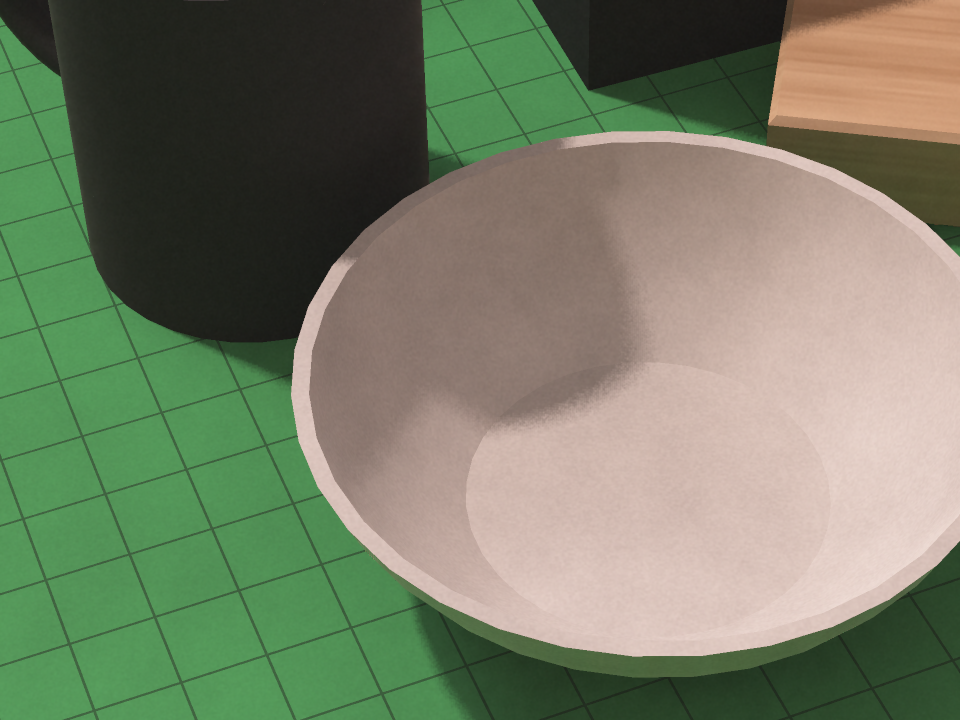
the bowl at pixel (x=642, y=400) depth (from camera): 48.9 cm
the spot at (x=720, y=327) camera depth: 49.5 cm
camera range to the spot at (x=839, y=57): 52.4 cm
direct distance the bowl at pixel (x=642, y=400)–the spot at (x=643, y=592): 4.5 cm
measured distance the spot at (x=839, y=57) to the spot at (x=720, y=327): 6.6 cm
viewer distance to the spot at (x=435, y=427): 47.8 cm
the spot at (x=893, y=486) camera depth: 46.3 cm
distance from camera to the spot at (x=708, y=391): 49.0 cm
